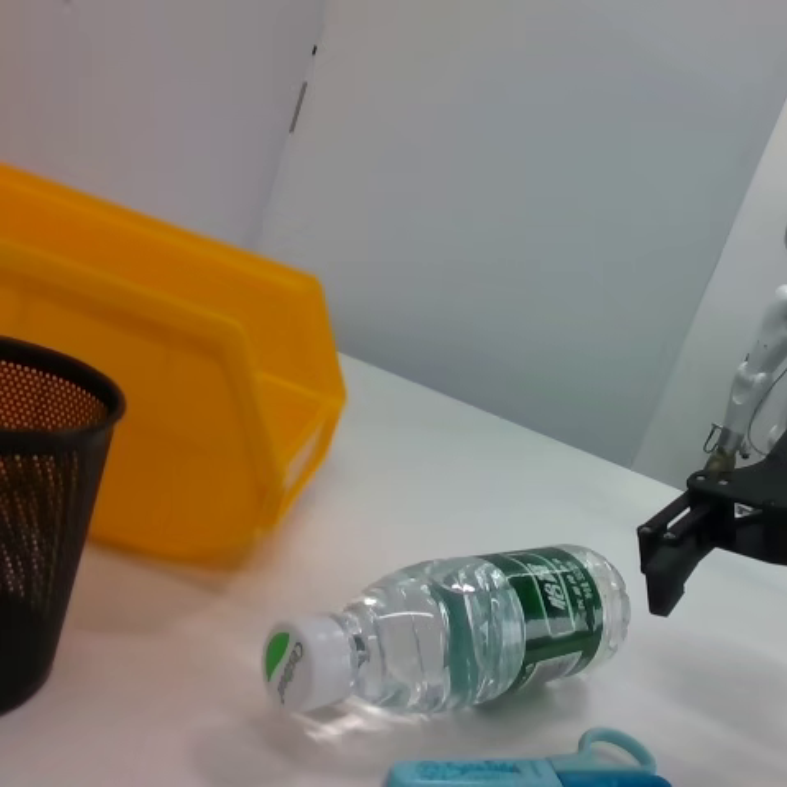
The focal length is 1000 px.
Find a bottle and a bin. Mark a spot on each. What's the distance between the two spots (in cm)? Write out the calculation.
Bottle: pixel (452, 630), depth: about 38.7 cm
Bin: pixel (166, 411), depth: about 41.8 cm
Offset in the image plane: about 14.7 cm
Depth offset = 41.8 - 38.7 = 3.1 cm
Distance = sqrt(offset in the image plane^2 + depth offset^2) = sqrt(14.7^2 + 3.1^2) = 15.0 cm
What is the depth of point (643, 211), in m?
0.876
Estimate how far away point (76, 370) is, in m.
0.354
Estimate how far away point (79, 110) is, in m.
0.582
